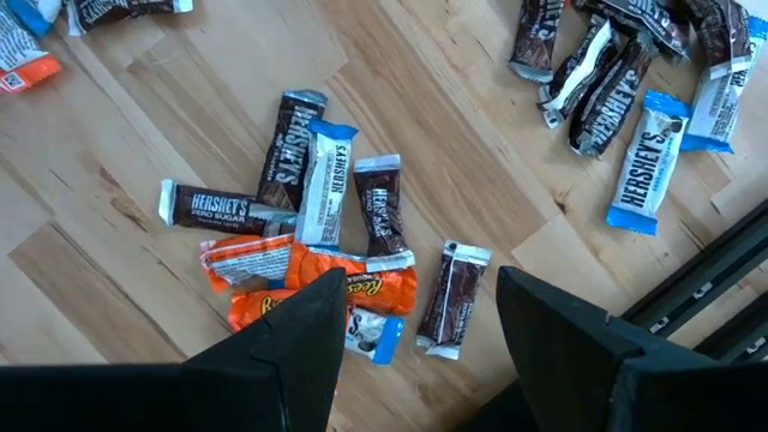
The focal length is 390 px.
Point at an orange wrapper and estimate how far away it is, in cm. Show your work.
Position in the image: (241, 258)
Edge pixels: (244, 235), (253, 277)
Span in the image = √((253 − 244)² + (277 − 235)²) = 43 px
Actual span ≈ 2.8 cm
Depth = focal length × actual span ÷ span in the image = 390 × 2.8 ÷ 43 = 25.4 cm
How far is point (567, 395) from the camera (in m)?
0.073
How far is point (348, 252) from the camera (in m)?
0.266
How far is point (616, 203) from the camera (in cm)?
26.5
